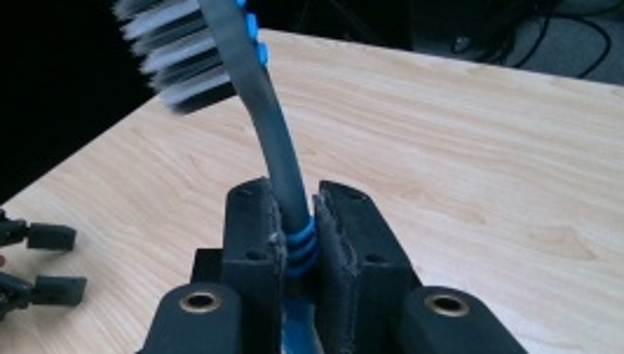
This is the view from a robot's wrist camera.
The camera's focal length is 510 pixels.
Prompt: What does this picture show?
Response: It shows a black robotic gripper holding a grey and blue toothbrush over a light wooden table.

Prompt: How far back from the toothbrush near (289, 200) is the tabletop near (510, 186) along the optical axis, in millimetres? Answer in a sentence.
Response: Along the optical axis, the tabletop near (510, 186) is offset behind the toothbrush near (289, 200) by 289 mm.

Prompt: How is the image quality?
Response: Slightly soft and low resolution

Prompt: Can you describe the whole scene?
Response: A black gripper holds a toothbrush upright between its two jaws, above a light wood-grain table. The toothbrush has a grey neck, blue accents and pale bristles pointing to the left. Part of another black, two-fingered device is visible at the left edge, and the background beyond the table is dark with some cables at the upper right.

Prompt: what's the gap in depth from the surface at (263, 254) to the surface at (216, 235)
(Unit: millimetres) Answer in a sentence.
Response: Measured from the camera, the surface at (216, 235) sits behind the surface at (263, 254) by 336 mm.

